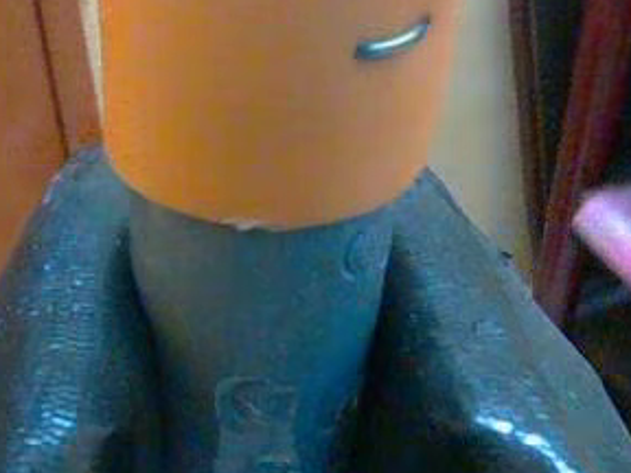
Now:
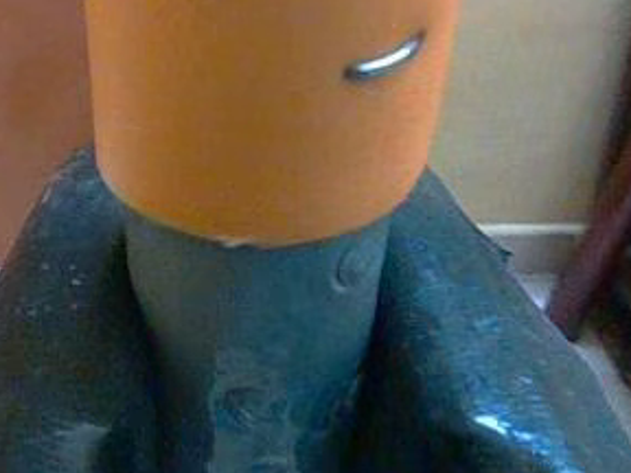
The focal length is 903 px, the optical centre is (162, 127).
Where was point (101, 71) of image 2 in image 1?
moved
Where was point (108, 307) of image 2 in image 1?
on the gripper
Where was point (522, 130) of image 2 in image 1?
hidden
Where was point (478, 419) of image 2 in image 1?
on the gripper
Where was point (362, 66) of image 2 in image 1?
moved
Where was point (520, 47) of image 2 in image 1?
hidden
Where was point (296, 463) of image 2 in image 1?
on the gripper
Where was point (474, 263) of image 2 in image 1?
on the gripper
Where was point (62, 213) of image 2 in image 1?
on the gripper
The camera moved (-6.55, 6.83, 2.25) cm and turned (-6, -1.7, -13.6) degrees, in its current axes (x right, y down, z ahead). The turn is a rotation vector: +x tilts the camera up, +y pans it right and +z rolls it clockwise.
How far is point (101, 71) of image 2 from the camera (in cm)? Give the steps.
In image 1: it moved, so can't triangulate
Estimated depth: about 6.1 cm
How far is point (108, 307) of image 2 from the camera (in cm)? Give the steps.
In image 1: it moves with the camera, so can't triangulate
Estimated depth: about 6.7 cm
